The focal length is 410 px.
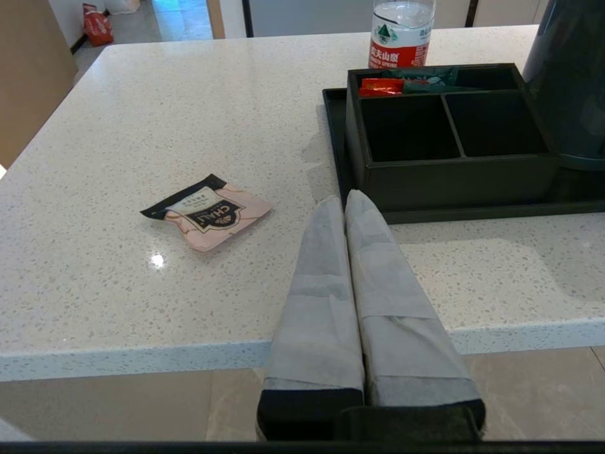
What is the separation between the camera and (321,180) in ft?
1.375

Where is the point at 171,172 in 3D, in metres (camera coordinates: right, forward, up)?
(-0.140, 0.435, 0.058)

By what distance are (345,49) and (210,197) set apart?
381 millimetres

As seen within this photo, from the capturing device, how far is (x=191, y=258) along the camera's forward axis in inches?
13.76

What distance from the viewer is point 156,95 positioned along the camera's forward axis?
555 mm

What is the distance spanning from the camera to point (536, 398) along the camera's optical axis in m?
1.095

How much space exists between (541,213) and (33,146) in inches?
21.61

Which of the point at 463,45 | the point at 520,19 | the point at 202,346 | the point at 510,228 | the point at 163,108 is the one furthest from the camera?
the point at 520,19

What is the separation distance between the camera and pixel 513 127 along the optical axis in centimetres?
37.4

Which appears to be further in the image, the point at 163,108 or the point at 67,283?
the point at 163,108

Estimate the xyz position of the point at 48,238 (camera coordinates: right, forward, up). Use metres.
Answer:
(-0.233, 0.372, -0.010)

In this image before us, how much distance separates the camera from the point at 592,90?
13.87 inches

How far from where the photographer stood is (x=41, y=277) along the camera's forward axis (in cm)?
34.1

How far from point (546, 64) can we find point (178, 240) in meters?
0.375

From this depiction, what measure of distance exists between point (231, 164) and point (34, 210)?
0.649 feet

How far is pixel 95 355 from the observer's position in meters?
0.296

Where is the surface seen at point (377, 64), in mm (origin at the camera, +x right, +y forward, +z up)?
(76, 422, 167)

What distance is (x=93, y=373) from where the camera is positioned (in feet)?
1.014

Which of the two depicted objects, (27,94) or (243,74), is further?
(27,94)

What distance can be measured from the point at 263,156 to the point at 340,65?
0.784 ft

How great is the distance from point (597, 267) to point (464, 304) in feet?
0.402

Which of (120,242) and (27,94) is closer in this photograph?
(120,242)

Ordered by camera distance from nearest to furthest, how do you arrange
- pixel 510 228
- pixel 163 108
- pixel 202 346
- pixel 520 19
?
pixel 202 346 < pixel 510 228 < pixel 163 108 < pixel 520 19
